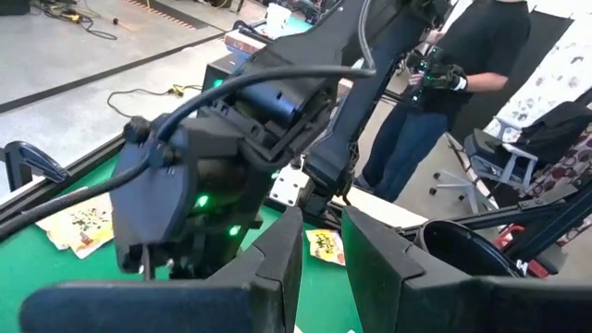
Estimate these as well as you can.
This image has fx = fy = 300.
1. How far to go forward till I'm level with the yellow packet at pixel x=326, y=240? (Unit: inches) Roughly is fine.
14
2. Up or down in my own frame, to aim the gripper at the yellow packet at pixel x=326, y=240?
down
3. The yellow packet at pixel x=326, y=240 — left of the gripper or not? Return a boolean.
False
